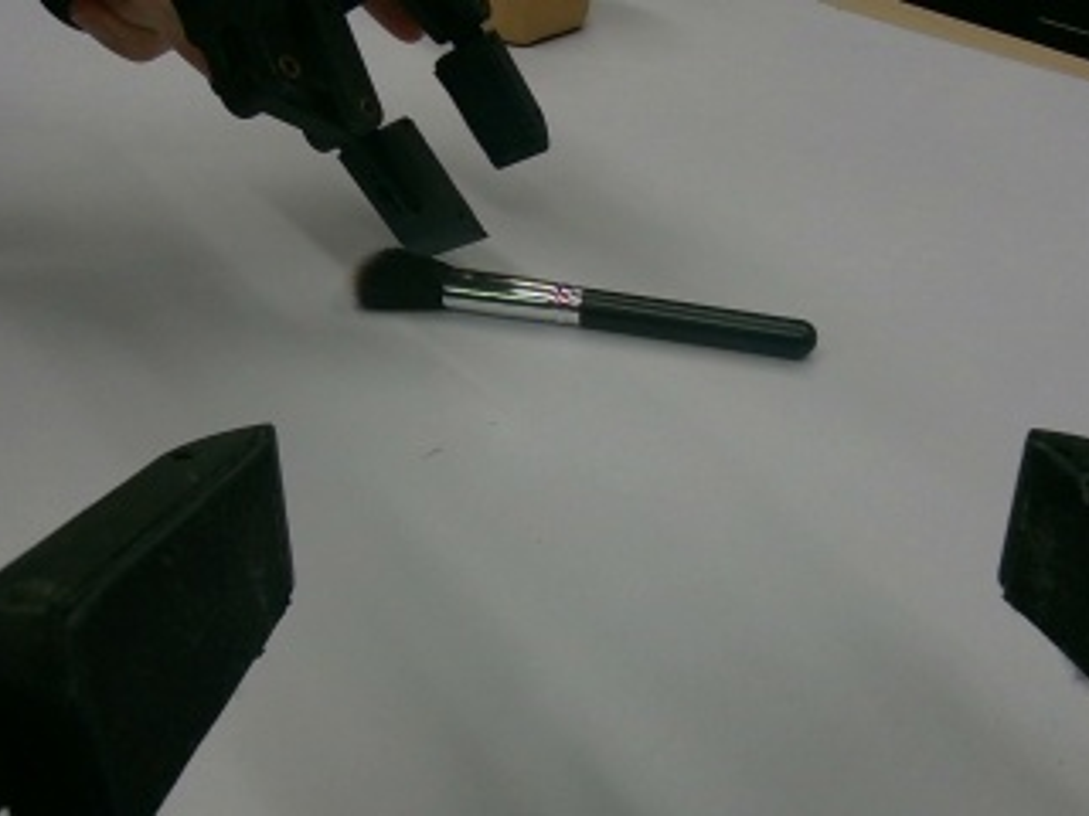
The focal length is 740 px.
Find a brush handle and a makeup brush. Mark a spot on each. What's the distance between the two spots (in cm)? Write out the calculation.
Brush handle: at (621, 314), depth ≈ 23.5 cm
Makeup brush: at (410, 280), depth ≈ 24.3 cm
Difference in the image plane ≈ 7.0 cm
Depth difference = 24.3 - 23.5 = 0.8 cm
Total distance = sqrt(difference in the image plane^2 + depth difference^2) = sqrt(7.0^2 + 0.8^2) = 7.0 cm
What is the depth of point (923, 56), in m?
0.391
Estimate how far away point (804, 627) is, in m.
0.171
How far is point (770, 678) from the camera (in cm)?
16.3
